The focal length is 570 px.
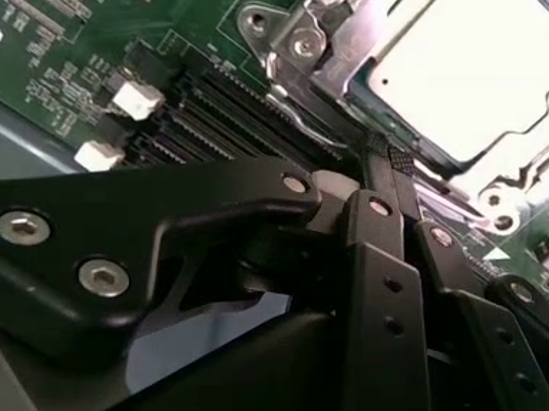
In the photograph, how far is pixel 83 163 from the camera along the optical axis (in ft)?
0.496

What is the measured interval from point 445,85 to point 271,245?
65mm

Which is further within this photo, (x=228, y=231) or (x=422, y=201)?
(x=422, y=201)

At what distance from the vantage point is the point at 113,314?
7.1 cm

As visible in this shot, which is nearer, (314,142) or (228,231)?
(228,231)

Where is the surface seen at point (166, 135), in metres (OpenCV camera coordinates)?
(-0.029, -0.019, 0.158)

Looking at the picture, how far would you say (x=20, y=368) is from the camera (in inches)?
2.82

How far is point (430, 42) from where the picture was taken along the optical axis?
0.442 feet

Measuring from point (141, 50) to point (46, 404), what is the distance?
0.103 m

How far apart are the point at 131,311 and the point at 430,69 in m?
0.098

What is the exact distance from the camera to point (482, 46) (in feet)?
0.439

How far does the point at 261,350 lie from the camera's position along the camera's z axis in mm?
81

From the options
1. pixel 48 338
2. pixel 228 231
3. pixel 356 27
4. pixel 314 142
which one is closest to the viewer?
pixel 48 338

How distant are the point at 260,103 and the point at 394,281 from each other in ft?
0.253

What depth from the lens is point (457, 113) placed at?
14.4 cm

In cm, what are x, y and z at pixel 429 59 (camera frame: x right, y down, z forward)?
(3.8, -3.6, 13.7)

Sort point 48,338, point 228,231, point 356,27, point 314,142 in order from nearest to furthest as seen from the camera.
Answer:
1. point 48,338
2. point 228,231
3. point 356,27
4. point 314,142

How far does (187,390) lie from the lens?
7.0cm

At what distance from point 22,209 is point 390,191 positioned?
0.081 m

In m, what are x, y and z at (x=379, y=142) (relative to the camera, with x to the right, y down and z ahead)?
(0.028, -0.017, 0.150)

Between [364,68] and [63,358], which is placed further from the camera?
[364,68]

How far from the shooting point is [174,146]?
16.1 centimetres
